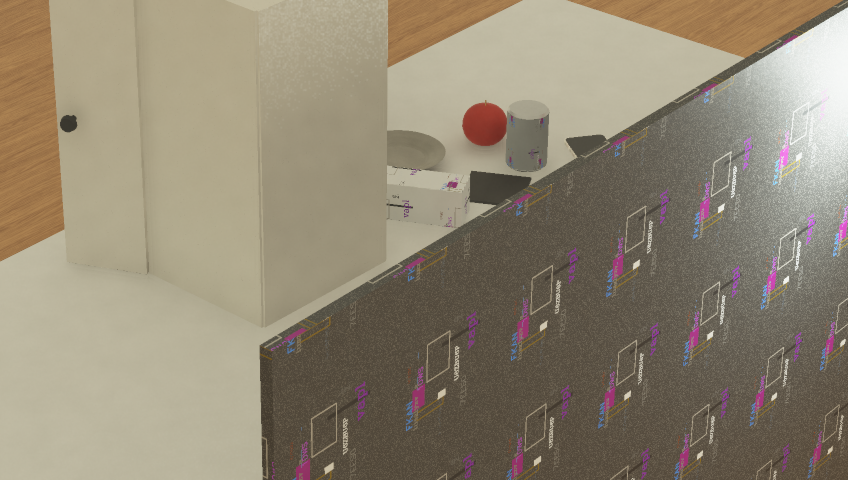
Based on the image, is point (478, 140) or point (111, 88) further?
point (478, 140)

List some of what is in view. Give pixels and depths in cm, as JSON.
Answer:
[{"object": "tile", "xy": [495, 187], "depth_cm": 410.3}]

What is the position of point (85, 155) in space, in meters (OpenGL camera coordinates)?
(-0.539, 0.135, -3.749)

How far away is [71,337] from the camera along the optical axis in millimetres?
3658

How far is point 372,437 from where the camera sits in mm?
3013

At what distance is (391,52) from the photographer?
6.060m

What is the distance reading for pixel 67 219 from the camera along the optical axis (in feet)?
12.525

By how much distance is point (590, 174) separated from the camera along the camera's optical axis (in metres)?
3.232

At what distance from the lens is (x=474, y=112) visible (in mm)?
4215

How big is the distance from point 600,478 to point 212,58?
0.859 m

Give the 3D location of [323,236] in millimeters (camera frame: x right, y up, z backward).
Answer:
(-159, 6, -3729)

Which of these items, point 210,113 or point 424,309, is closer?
point 424,309

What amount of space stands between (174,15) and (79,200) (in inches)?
16.02

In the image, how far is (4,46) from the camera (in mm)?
6058

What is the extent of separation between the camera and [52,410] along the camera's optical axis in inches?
136.94

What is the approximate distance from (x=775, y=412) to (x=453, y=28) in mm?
2436

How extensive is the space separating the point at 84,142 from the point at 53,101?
2084 mm

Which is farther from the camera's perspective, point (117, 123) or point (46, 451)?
point (117, 123)
